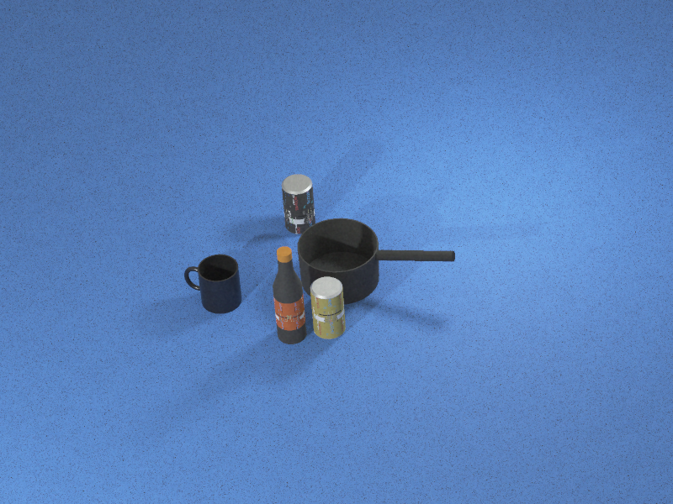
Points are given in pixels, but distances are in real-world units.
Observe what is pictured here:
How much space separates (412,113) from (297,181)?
18.06 inches

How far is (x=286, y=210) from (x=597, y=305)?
702mm

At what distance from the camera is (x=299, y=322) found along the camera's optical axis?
484.4 centimetres

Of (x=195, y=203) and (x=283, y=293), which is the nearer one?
(x=283, y=293)

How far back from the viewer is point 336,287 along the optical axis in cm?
481.6

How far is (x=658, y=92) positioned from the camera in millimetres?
5421

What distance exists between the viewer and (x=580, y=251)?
198.30 inches

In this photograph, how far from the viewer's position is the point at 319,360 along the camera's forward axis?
4836 mm

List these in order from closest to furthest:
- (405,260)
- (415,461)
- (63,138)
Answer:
1. (415,461)
2. (405,260)
3. (63,138)

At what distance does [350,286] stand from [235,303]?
0.245 meters

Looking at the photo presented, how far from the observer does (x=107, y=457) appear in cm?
466.8

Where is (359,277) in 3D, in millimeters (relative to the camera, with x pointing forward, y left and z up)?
(4918, -48, -53)

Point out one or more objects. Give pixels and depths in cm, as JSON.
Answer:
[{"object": "mug", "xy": [217, 283], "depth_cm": 489.8}]

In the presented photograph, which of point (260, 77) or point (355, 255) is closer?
point (355, 255)

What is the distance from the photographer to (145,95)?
5.522 metres

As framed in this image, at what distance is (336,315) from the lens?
15.872 feet

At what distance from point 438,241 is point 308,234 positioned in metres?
0.291

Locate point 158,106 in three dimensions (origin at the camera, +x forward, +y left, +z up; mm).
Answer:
(5488, 411, 337)
